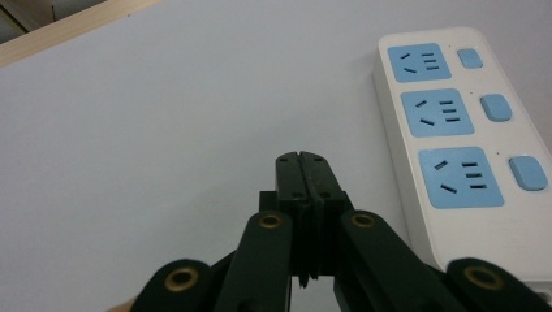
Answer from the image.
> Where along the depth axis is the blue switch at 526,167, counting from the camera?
0.142 metres.
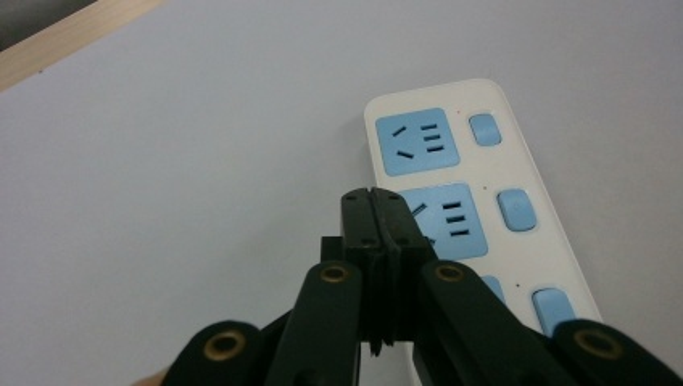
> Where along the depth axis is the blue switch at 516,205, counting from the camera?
0.144 metres.
